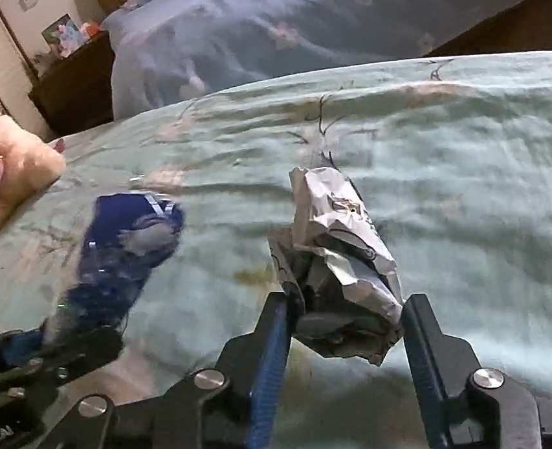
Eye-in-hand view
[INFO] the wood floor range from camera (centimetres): wood floor not visible
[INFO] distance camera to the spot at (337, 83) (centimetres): 32.2
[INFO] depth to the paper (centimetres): 11.3
